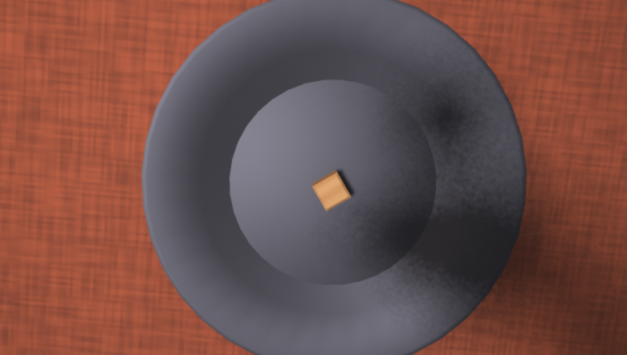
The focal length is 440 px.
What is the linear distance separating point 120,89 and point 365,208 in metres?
0.178

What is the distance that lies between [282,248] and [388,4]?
0.167 metres

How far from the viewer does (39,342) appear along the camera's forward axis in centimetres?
30.4

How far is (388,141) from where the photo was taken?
0.286m

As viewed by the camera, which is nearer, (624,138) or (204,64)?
(204,64)

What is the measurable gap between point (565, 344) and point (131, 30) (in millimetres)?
361

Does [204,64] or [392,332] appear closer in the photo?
[204,64]

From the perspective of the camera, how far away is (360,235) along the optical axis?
292 millimetres

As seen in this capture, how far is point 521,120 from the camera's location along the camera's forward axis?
0.946 ft

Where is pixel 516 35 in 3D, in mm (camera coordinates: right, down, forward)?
(131, -92, 282)

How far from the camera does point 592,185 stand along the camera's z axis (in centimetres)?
29.3

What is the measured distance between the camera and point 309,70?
27.8 centimetres

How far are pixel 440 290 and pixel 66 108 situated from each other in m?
0.271

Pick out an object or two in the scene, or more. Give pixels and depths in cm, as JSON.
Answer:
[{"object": "block", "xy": [331, 190], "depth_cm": 27.1}, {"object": "plate", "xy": [311, 122], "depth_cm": 28.4}]

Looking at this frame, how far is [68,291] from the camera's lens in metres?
0.300

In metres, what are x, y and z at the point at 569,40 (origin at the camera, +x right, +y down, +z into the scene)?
(0.166, -0.089, 0.283)

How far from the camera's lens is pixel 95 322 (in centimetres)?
30.3

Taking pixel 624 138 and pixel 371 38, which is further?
pixel 624 138
